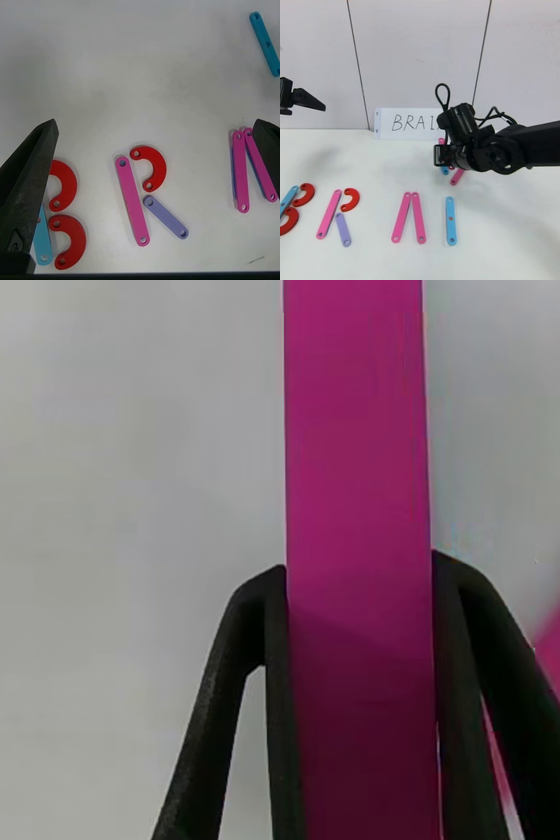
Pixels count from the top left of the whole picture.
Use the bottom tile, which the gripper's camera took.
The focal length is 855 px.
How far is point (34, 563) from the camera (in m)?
0.21
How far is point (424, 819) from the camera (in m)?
0.12
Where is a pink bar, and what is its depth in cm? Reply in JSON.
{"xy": [355, 537], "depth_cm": 11.9}
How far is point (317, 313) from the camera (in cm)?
12.1
